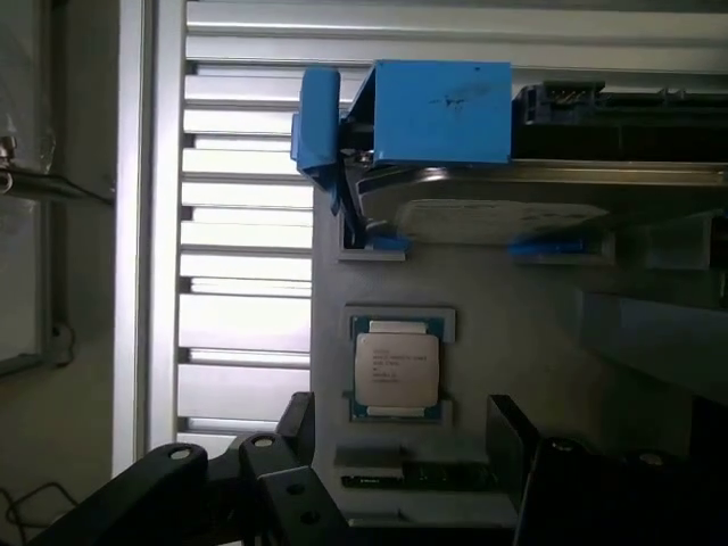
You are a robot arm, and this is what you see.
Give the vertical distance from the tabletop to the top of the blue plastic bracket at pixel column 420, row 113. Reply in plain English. The top of the blue plastic bracket at pixel column 420, row 113 is 0.164 m above the tabletop.
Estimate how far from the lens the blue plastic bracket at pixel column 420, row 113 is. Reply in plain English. The range from the camera to the blue plastic bracket at pixel column 420, row 113 is 0.084 m.
